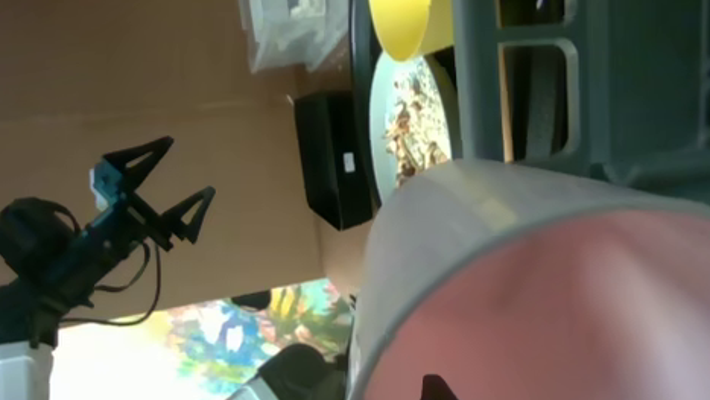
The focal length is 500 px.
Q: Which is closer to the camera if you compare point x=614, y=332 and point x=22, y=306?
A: point x=614, y=332
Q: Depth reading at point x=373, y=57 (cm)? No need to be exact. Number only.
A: 54
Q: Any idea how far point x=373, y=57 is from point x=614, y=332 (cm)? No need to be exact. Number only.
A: 45
